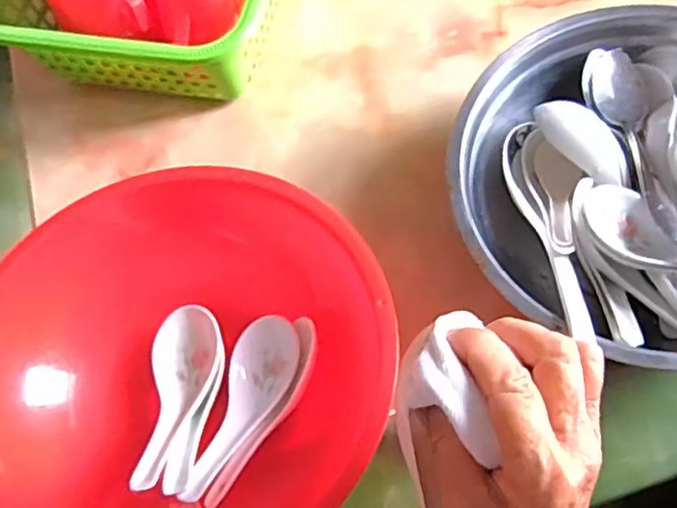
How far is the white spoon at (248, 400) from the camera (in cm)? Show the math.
Edge pixels: (285, 318), (213, 507)
Real span across the line of sight ≈ 12.4 cm
Span in pixels = sqrt((285 - 213)^2 + (507 - 318)^2) = 202 px
Focal length ≈ 650 px
Distance from the camera = focal length * real span / span in pixels = 650 * 12.4 / 202 = 39.9 cm
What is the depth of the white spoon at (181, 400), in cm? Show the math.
Edge pixels: (196, 305), (165, 495)
Real span across the line of sight ≈ 11.7 cm
Span in pixels = sqrt((196 - 165)^2 + (495 - 305)^2) = 193 px
Distance from the camera = focal length * real span / span in pixels = 650 * 11.7 / 193 = 39.4 cm
